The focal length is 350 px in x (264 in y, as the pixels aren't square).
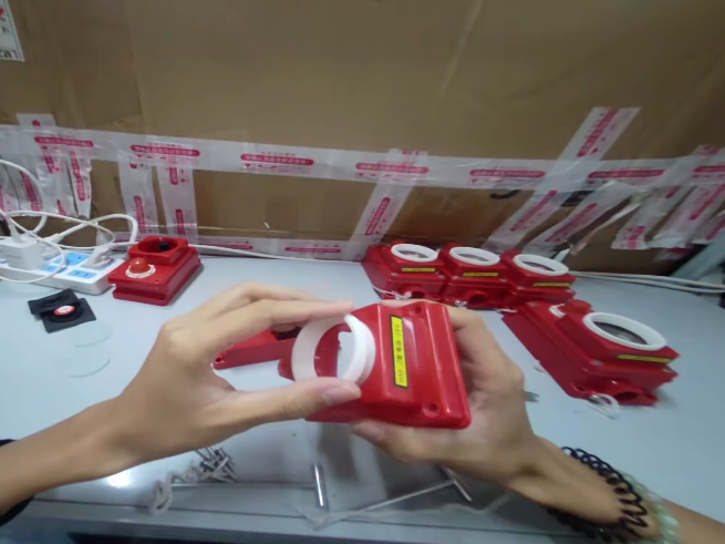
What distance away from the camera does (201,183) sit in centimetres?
39.4

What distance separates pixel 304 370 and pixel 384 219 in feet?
1.17

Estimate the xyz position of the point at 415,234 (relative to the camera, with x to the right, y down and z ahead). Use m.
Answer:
(0.067, -0.072, 0.553)

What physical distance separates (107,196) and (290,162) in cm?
25.3

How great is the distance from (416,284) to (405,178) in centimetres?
16.7

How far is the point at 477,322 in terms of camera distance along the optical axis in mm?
202

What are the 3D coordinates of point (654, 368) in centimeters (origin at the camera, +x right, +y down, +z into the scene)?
(23.2, 10.7, 39.6)

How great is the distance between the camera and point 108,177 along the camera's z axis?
366mm

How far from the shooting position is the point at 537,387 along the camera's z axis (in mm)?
389

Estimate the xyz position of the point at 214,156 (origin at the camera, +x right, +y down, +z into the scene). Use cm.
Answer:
(-16.8, -17.9, 37.2)

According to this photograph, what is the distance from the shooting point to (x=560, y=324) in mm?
418

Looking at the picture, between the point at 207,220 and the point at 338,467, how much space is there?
387 mm

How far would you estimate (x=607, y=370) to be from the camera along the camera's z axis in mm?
382

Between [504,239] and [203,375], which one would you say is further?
[504,239]

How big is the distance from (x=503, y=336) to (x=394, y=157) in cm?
28.9

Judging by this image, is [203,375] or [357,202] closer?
[203,375]

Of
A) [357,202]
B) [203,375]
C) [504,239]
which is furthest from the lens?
[504,239]

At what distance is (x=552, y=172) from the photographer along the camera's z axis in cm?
48.6

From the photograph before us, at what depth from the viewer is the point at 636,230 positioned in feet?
1.97

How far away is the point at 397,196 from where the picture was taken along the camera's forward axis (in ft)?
1.52

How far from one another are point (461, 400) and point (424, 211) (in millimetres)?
386

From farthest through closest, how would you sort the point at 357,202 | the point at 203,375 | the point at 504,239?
the point at 504,239
the point at 357,202
the point at 203,375
